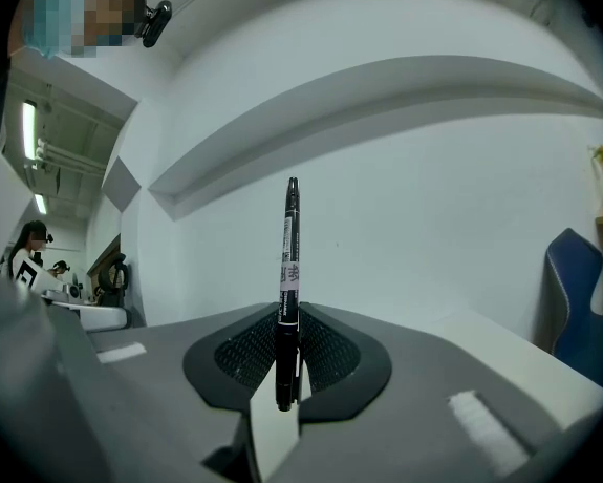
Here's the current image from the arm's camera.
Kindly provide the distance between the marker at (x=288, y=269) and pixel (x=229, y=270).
53.9 centimetres.
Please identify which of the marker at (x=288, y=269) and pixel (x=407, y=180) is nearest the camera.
The marker at (x=288, y=269).
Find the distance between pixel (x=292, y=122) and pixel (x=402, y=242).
52.5 centimetres.
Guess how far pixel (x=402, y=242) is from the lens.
39.4 centimetres.
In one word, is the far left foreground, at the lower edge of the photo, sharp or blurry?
Blurry
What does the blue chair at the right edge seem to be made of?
It seems to be made of smooth molded plastic.
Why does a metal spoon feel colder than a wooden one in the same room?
Metal conducts heat away from your hand faster than wood does.
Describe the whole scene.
A black pen-like marker with a printed label is in front of a dark gripper, above a grey surface. Behind it is a plain pale wall, with part of a blue chair on the right. On the left, people are in the background of a room with bright ceiling lights.
